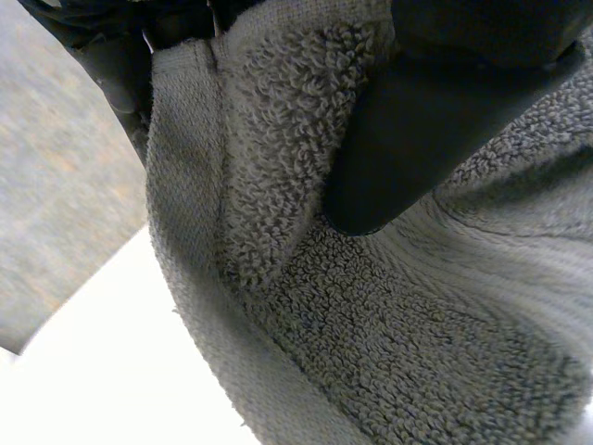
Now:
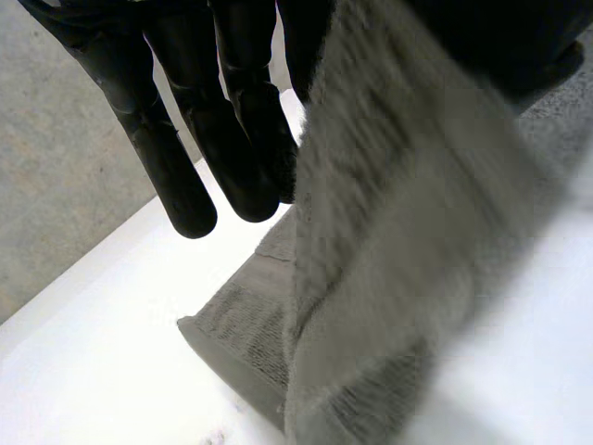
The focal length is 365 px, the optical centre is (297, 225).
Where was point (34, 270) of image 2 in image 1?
[75, 260]
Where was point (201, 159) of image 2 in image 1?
hidden
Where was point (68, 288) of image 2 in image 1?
[111, 281]
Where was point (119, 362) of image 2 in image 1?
[170, 391]
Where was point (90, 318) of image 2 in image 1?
[134, 320]
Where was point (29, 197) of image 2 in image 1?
[62, 175]
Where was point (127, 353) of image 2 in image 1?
[182, 379]
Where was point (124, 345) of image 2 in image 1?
[177, 364]
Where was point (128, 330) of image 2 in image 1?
[181, 341]
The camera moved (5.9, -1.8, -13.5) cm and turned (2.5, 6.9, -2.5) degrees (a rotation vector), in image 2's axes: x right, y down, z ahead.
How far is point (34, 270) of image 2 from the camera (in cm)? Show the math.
Same point in image 1: (75, 260)
Lens distortion: small
Corrected for the turn = (75, 260) rotated by (-2.5, -6.9, 2.5) degrees = (7, 268)
Shift in x = 7 - 34 = -27 px
Pixels from centre = 7 - 297 = -290 px
Depth = (focal length * move right - pixels from centre * move ahead) / shift = (365 * 5.9 - (-290) * (-13.5)) / (-27) = (2153.5 - 3915) / (-27) = -1761.5 / (-27) = 65.2 cm
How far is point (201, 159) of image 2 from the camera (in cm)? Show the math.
Same point in image 1: hidden, so can't triangulate
Depth by eye ~ 75.5 cm
